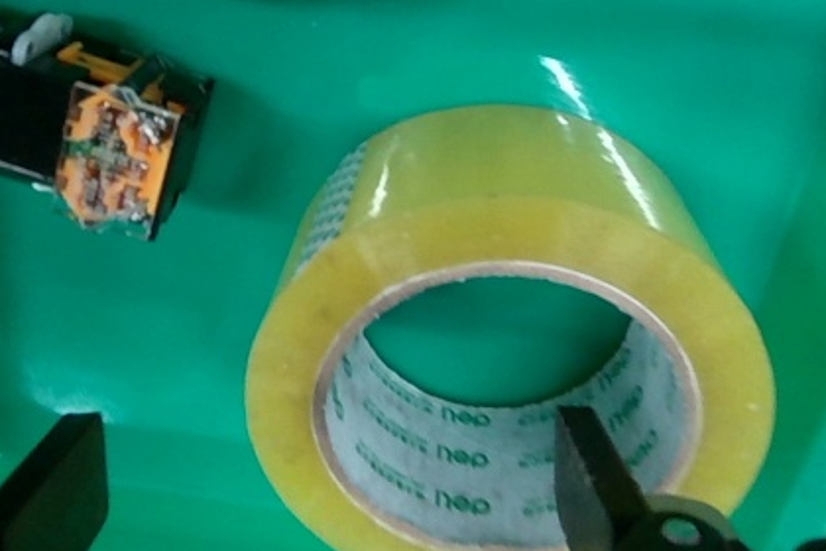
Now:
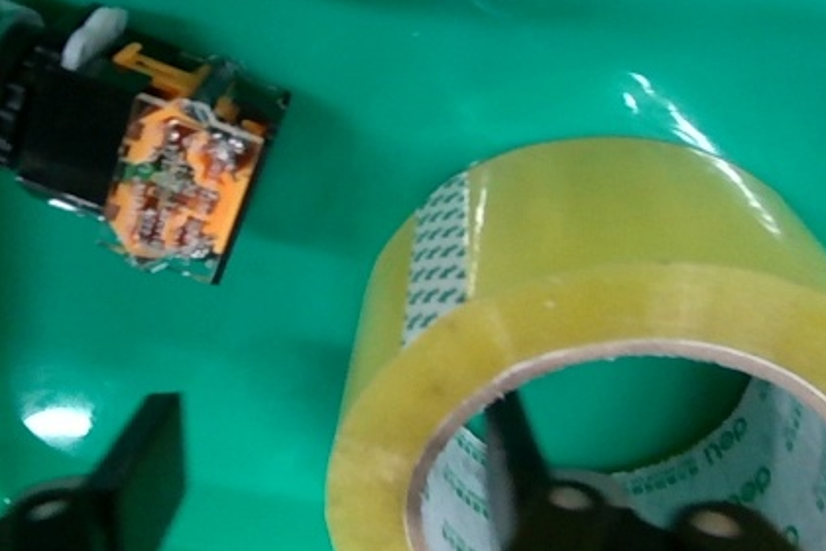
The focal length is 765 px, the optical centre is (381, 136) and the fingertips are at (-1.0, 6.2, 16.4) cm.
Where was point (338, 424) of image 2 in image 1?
[251, 348]
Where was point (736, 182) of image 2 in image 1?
[590, 136]
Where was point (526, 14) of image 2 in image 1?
[405, 3]
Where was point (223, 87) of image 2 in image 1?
[153, 76]
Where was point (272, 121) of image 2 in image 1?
[192, 102]
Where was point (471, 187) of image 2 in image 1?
[366, 151]
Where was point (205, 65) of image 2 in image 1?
[140, 60]
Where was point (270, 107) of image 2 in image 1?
[192, 91]
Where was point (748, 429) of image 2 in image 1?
[631, 357]
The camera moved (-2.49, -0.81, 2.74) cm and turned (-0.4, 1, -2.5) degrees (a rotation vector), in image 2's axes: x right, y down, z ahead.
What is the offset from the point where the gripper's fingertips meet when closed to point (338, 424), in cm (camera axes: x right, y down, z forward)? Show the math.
In image 1: (251, 348)
Lens distortion: small
Without the rotation = (251, 348) rotated by (0.4, -1, 2.5) degrees = (228, 337)
Disparity in x = 228 - 338 = -110 px
Pixels from centre = 228 - 381 = -153 px
Depth = (focal length * move right - pixels from centre * move ahead) / disparity = (765 * (-2.49) - (-153) * 2.74) / (-110) = (-1904.85 - (-419.22)) / (-110) = -1485.63 / (-110) = 13.5 cm
Right of the camera = (x - centre x) * depth / focal length = (338 - 381) * 13.5 / 765 = -0.8 cm
Down from the camera = (y - centre y) * depth / focal length = (424 - 136) * 13.5 / 765 = 5.1 cm
From the fingertips = (right, down, depth) - fingertips = (-0.8, 5.1, 13.5) - (-1.0, 6.2, 16.4) = (0.2, -1.1, -2.9) cm
If I closed now, would that point be between the fingertips? maybe
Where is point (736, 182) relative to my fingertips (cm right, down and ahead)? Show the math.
In image 1: (590, 136)
Lens distortion: small
Without the rotation = (590, 136) rotated by (0.4, -1, 2.5) degrees = (576, 139)
Disparity in x = 576 - 736 = -160 px
Pixels from centre = 576 - 381 = 195 px
Depth = (focal length * move right - pixels from centre * move ahead) / disparity = (765 * (-2.49) - 195 * 2.74) / (-160) = (-1904.85 - 534.3) / (-160) = -2439.15 / (-160) = 15.2 cm
Right of the camera = (x - centre x) * depth / focal length = (736 - 381) * 15.2 / 765 = 7.1 cm
Down from the camera = (y - centre y) * depth / focal length = (182 - 136) * 15.2 / 765 = 0.9 cm
From the fingertips = (right, down, depth) - fingertips = (7.1, 0.9, 15.2) - (-1.0, 6.2, 16.4) = (8.1, -5.3, -1.2) cm
If I closed now, would that point be between the fingertips? no
